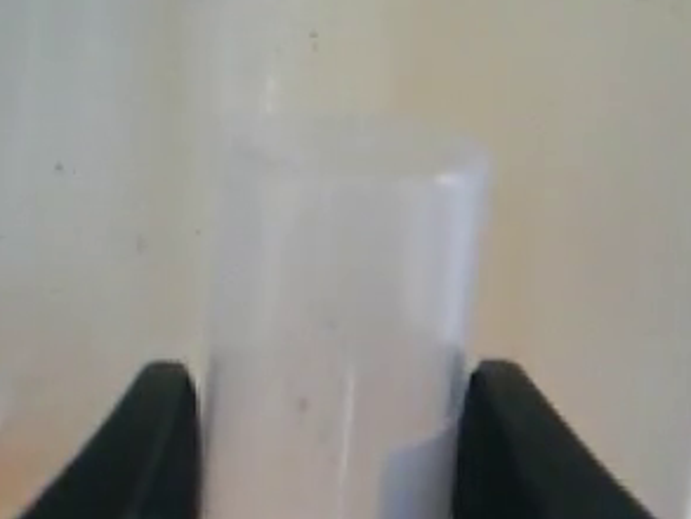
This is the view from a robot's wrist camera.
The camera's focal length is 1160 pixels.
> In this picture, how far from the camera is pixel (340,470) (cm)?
13.0
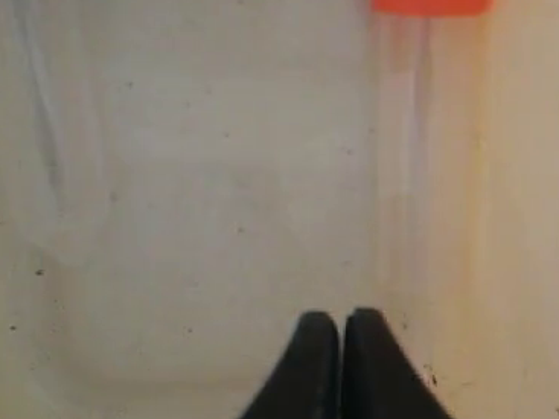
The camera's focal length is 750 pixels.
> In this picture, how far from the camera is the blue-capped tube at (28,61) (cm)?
23.7
